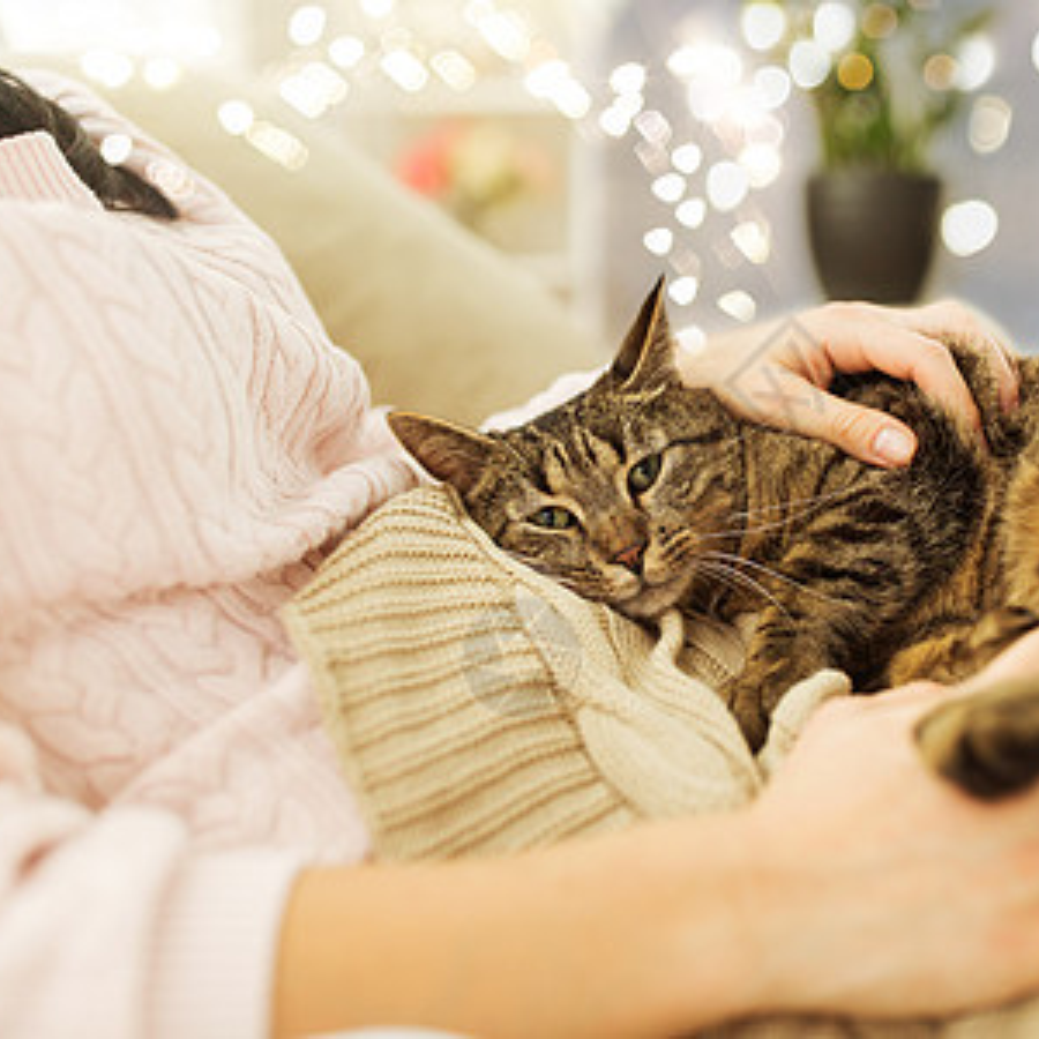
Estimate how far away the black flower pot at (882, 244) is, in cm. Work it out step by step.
Edge pixels: (806, 235), (940, 235)
Physical size ≈ 10.2 cm
Apparent size = 940 - 806 = 134 px
Focal length ≈ 1640 px
Distance from the camera = focal length * physical size / apparent size = 1640 * 10.2 / 134 = 124.8 cm
